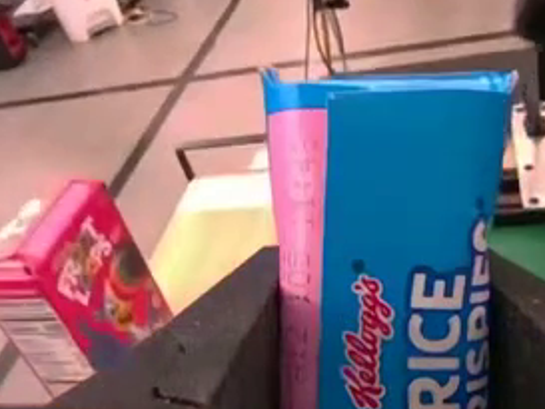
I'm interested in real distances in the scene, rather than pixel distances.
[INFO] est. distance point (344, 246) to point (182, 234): 42.1 centimeters
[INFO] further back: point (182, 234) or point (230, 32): point (230, 32)
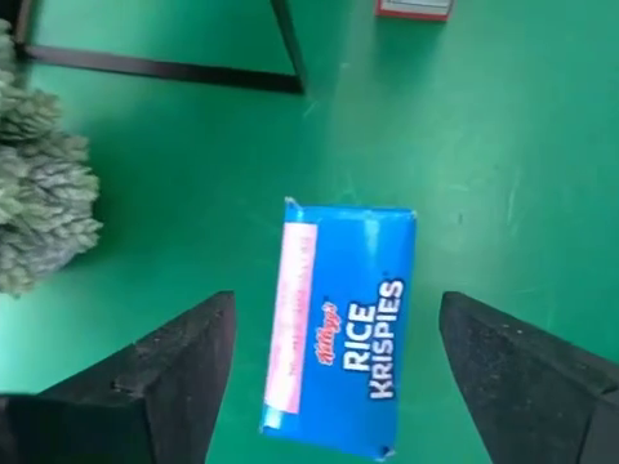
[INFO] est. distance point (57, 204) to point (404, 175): 17.9 centimeters
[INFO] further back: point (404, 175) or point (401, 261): point (404, 175)
